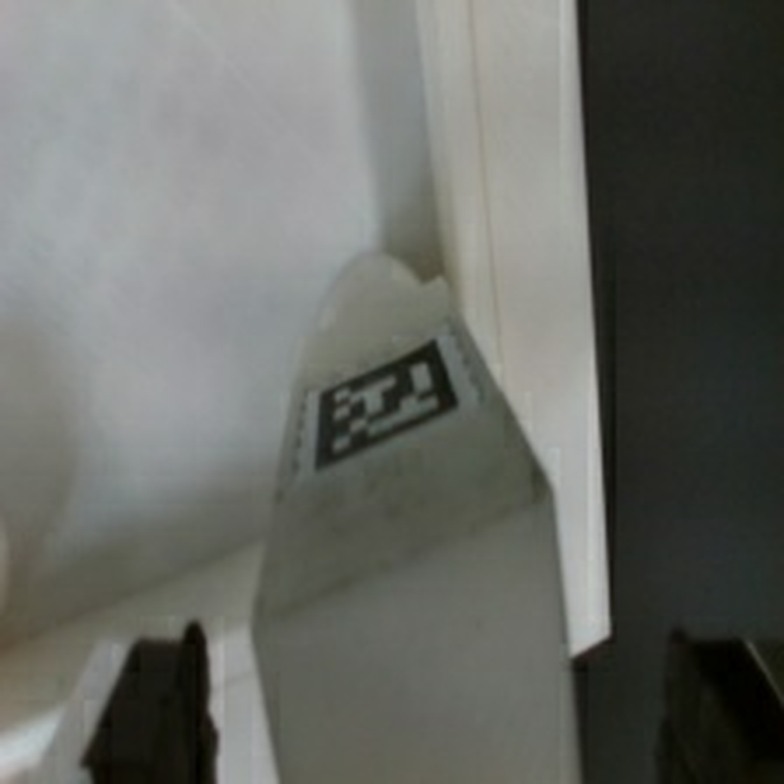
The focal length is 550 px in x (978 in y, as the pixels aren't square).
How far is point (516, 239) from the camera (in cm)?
11.8
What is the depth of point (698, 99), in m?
0.143
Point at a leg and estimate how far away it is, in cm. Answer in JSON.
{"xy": [404, 561], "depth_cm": 5.8}
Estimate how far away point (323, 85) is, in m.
0.133
